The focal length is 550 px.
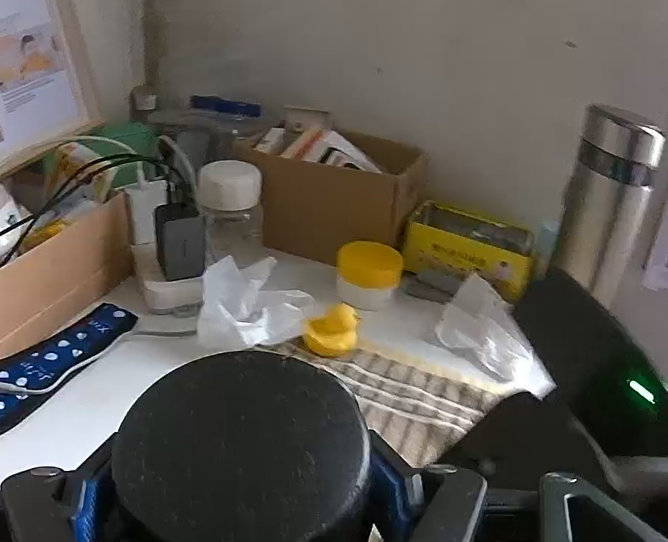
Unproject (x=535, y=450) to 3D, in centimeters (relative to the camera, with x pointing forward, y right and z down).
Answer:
(22.4, 9.2, 7.7)

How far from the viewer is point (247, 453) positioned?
10.6 centimetres

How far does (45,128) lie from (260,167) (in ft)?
0.80

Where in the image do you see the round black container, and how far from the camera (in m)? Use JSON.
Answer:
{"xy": [243, 454], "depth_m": 0.106}

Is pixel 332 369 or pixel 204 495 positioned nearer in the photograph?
pixel 204 495

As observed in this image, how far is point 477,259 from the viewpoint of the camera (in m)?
0.57

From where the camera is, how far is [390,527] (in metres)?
0.10

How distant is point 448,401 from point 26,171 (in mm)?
498

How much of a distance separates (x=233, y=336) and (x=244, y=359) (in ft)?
1.06

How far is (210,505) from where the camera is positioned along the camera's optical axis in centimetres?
9.5

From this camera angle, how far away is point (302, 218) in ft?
1.96

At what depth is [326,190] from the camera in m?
0.57

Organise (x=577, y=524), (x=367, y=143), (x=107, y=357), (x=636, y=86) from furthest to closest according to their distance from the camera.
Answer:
(x=367, y=143) > (x=636, y=86) > (x=107, y=357) > (x=577, y=524)

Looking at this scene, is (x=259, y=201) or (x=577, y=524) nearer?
(x=577, y=524)

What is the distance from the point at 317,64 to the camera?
2.137 ft

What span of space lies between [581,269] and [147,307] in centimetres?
42.5

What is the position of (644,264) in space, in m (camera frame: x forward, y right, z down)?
(0.594, 0.379, -0.015)

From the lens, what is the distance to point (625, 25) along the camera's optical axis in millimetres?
498
